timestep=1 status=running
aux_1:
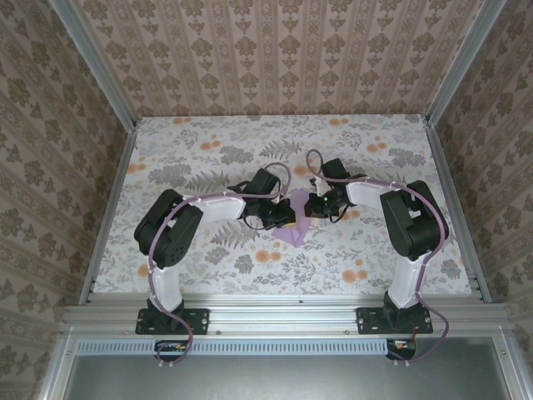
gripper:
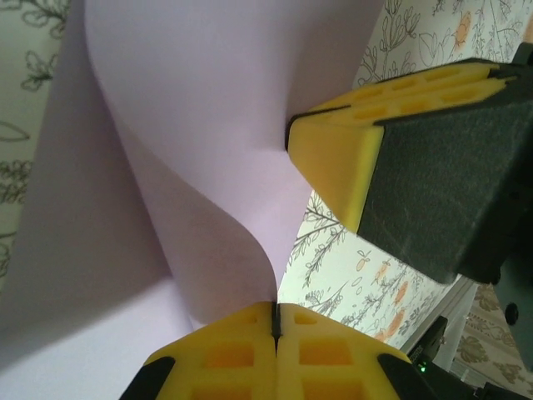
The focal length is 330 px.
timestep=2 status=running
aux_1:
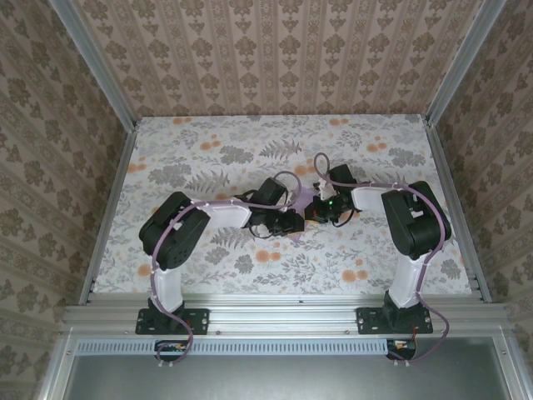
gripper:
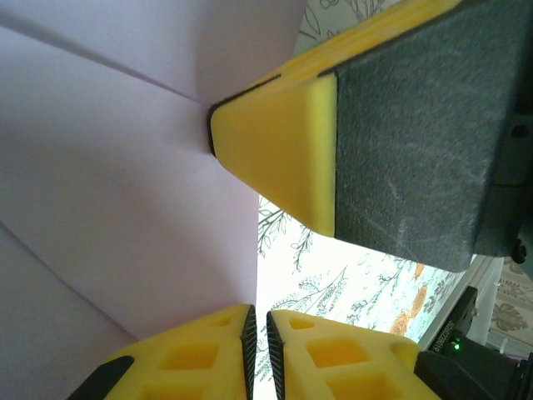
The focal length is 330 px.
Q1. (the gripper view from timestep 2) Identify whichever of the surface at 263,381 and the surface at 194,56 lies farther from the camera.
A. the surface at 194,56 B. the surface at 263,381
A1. B

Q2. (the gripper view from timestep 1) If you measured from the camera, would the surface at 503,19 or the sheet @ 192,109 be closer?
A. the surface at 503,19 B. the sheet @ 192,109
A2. B

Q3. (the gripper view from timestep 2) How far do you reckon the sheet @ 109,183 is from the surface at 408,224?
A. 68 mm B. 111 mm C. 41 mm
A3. A

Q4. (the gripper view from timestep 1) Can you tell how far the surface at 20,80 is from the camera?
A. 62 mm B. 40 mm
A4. A

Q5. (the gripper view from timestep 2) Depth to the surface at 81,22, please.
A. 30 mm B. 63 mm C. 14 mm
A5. B

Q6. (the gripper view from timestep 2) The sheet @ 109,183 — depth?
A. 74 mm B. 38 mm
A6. A

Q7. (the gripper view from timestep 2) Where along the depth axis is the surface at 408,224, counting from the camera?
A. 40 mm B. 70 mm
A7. B

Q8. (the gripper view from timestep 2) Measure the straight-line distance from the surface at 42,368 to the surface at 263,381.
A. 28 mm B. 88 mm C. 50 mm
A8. B

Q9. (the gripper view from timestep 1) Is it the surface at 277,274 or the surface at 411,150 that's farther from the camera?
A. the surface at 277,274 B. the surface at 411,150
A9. A

